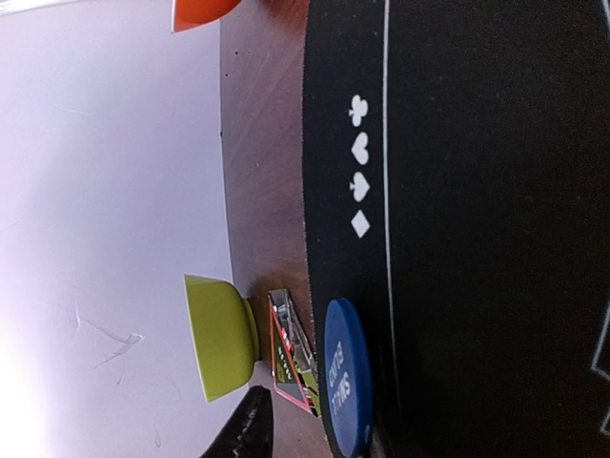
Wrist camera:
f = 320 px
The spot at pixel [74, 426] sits 0.305 metres from the camera.
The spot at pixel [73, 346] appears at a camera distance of 0.318 metres.
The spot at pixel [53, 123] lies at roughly 0.314 metres from the camera.
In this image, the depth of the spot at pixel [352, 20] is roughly 0.083 metres.
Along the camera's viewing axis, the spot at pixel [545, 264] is 0.041 metres out.
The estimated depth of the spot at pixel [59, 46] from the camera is 0.310 metres.
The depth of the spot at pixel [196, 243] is 0.381 metres.
